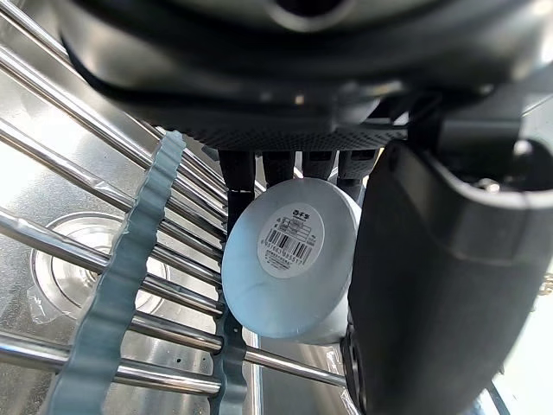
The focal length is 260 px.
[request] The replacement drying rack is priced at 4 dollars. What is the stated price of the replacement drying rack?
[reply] 4 dollars.
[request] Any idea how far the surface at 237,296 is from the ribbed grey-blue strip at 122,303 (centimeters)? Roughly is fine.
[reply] Best guess: 4 cm.
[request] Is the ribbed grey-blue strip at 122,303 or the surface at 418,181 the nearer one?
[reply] The surface at 418,181 is closer.
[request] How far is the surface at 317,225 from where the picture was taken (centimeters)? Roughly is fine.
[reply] Close to 10 cm.
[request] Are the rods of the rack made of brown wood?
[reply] No, the rods are shiny silver metal rather than brown wood.
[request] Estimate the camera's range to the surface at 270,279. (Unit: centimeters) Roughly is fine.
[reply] Estimated at 10 cm.
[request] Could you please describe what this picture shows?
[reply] A black gripper is positioned around a pale cup-like object with a barcode label, above a rack of metal rods and grey-blue strips over a metal sink.
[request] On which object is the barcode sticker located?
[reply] On the pale, rounded cup-like object.
